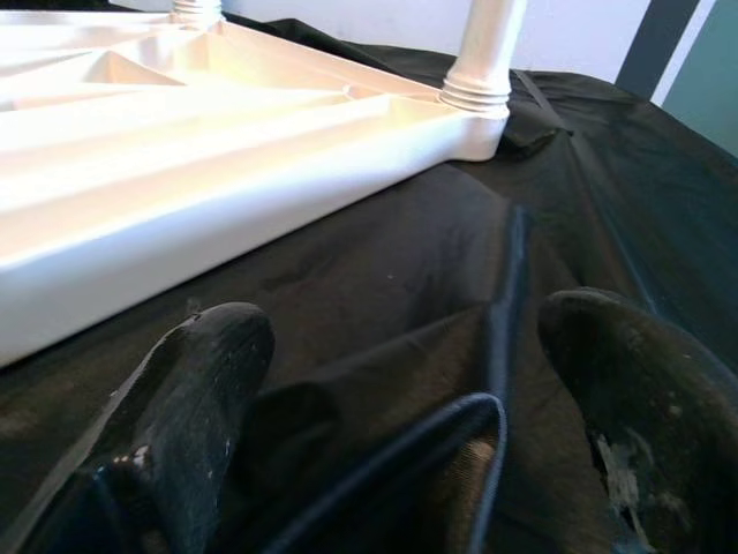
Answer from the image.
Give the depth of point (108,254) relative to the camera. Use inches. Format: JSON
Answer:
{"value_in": 5.1}
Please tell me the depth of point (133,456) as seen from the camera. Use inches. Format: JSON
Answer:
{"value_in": 2.2}
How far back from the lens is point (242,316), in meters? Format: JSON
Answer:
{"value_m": 0.087}
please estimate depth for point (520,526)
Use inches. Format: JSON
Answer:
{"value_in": 3.8}
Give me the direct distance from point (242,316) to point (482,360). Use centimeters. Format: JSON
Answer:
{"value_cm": 6.6}
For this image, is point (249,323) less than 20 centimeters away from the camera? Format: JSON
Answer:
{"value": true}
